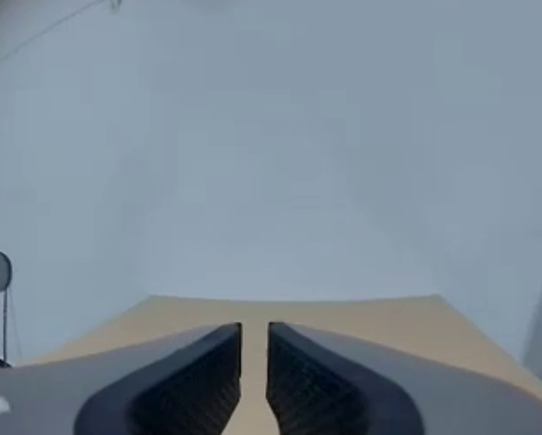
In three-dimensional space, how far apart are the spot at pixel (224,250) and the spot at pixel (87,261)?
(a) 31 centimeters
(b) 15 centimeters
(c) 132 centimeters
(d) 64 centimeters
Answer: (d) 64 centimeters
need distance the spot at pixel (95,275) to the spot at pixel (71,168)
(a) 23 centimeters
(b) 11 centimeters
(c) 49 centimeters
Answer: (c) 49 centimeters
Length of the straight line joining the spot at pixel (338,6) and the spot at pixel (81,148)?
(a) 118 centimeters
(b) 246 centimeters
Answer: (a) 118 centimeters
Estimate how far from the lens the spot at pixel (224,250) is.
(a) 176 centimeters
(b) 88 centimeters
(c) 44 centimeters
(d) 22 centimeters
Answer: (b) 88 centimeters
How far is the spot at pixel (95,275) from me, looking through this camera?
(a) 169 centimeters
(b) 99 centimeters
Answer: (b) 99 centimeters
